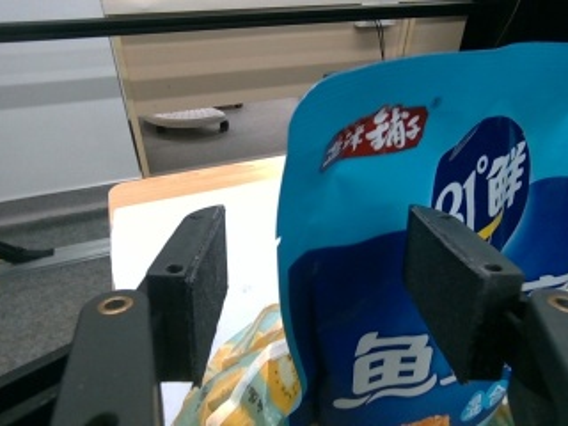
<question>What depth would a depth sensor at the camera report for the point at (103, 22)?
Options: 943mm | 514mm | 280mm | 1732mm</question>
<answer>943mm</answer>
<question>How far does the point at (178, 283) sit from the point at (103, 22)?
Options: 517mm | 1087mm | 2288mm</question>
<answer>1087mm</answer>
<question>More than 600mm between the camera and the point at (18, 162)?
Options: No | Yes</question>
<answer>Yes</answer>
<question>how far apart the point at (423, 165) and the point at (199, 66)
Options: 674mm | 1449mm | 3112mm</question>
<answer>1449mm</answer>
<question>Going by depth from the camera, is the point at (311, 286) the nearer one relative to the point at (199, 66)?
Options: Yes | No</question>
<answer>Yes</answer>
<question>I want to know how far the point at (178, 283) is from the camera.
Options: 71mm | 116mm</question>
<answer>71mm</answer>
